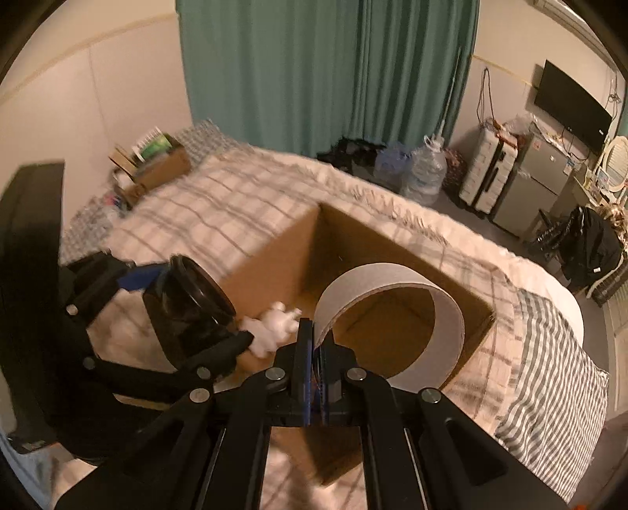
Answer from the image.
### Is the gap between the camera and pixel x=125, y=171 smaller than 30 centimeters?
No.

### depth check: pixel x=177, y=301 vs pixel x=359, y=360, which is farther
pixel x=359, y=360

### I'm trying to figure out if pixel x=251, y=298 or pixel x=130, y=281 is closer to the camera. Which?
pixel x=130, y=281

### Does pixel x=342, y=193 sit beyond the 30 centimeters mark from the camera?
Yes.

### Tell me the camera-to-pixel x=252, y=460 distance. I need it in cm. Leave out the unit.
4.3

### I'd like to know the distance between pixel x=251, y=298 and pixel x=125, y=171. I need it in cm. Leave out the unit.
54.6

